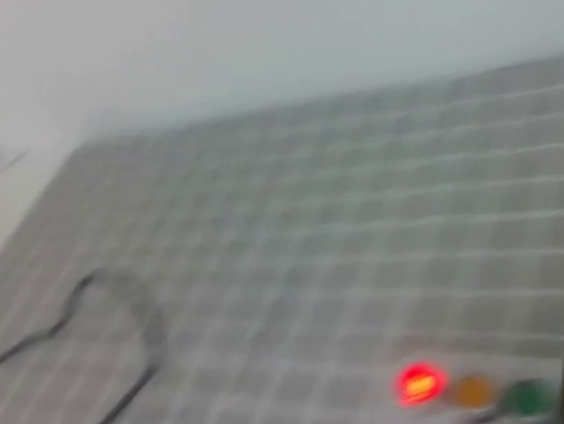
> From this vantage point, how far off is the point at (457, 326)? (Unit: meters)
0.57 meters
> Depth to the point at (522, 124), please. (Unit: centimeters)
69 centimeters
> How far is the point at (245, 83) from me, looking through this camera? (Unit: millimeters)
915 millimeters
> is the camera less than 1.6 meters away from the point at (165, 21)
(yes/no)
Yes
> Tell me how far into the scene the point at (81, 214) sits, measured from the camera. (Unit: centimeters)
103 centimeters
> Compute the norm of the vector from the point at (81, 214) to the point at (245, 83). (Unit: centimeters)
28 centimeters
